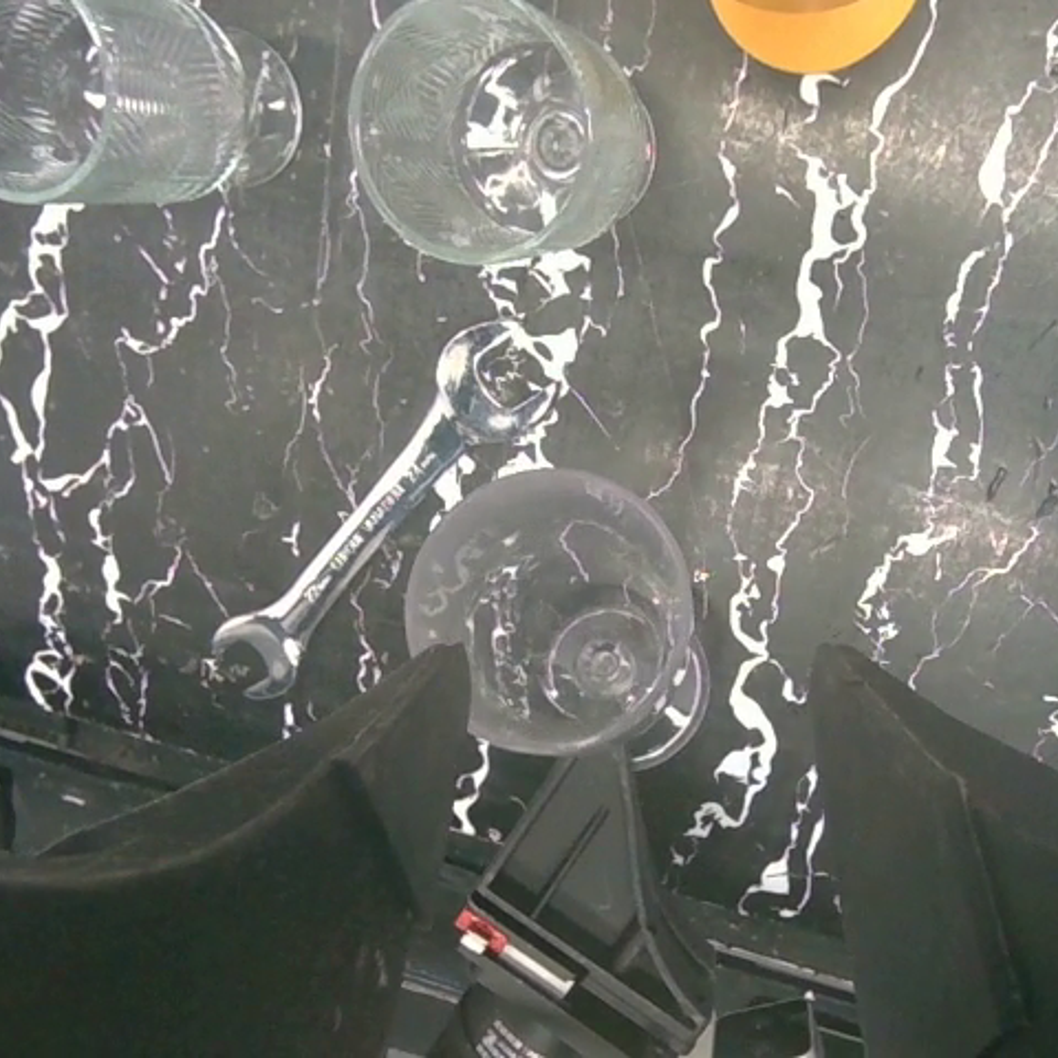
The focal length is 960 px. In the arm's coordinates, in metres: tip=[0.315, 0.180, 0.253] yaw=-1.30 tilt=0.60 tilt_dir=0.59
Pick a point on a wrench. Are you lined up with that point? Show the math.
Wrench: at (470, 419)
Where the gripper would land, going straight down: (764, 407)
Error right in the picture ≈ -0.117 m
Error up in the picture ≈ -0.007 m
Picture right, in the arm's axes = (cos(yaw), sin(yaw)) = (cos(-1.30), sin(-1.30)) = (0.267, -0.964)
Picture up, in the arm's axes = (-sin(yaw), cos(yaw)) = (0.964, 0.267)
Move = error right · picture right + error up · picture up = -0.117 · (0.267, -0.964) + (-0.007) · (0.964, 0.267) = (-0.038, 0.111) m
New position = tip + move = (0.315, 0.180) + (-0.038, 0.111) = (0.277, 0.291) m
Length of the move = √((-0.038)² + 0.111²) = 0.117 m
Lined up (within 0.02 m)? 0.117 ≥ 0.02, so no
